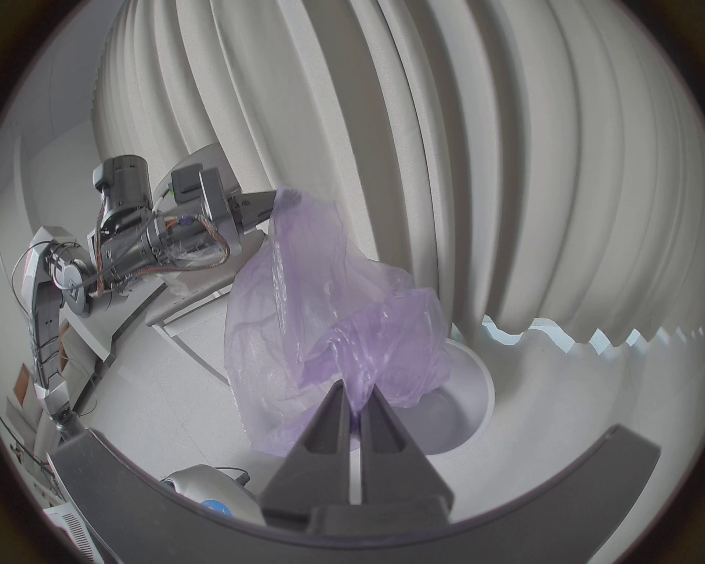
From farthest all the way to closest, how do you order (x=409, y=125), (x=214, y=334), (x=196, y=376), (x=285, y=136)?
(x=214, y=334)
(x=196, y=376)
(x=285, y=136)
(x=409, y=125)

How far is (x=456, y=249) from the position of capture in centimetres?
39.6

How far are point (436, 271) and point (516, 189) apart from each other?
0.251 metres

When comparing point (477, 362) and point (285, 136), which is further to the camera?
point (285, 136)

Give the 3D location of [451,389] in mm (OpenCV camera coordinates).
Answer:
(251, 270, 408)

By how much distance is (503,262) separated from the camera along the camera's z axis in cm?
41.0

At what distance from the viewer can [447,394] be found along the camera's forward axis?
43.3 centimetres

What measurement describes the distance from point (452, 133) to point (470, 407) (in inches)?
20.74

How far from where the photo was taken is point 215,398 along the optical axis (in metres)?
0.611

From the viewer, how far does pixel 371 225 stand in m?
0.389

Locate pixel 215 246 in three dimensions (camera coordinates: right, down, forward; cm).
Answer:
(-12.2, -3.2, 14.3)

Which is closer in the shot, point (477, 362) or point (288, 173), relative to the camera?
point (477, 362)

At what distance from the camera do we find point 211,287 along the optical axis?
383 mm

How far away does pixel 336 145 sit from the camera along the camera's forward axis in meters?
0.321

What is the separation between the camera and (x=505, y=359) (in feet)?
1.572

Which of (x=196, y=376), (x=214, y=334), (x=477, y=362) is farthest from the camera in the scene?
(x=214, y=334)

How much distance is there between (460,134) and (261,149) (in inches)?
16.49

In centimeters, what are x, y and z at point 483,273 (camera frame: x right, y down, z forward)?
(28.2, -2.2, 36.0)

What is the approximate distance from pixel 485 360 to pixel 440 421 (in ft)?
0.821

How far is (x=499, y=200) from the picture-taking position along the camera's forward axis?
25.7cm

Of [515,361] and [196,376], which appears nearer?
[515,361]

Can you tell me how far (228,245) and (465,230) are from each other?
44.0 centimetres

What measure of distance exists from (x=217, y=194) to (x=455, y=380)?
1.710 ft
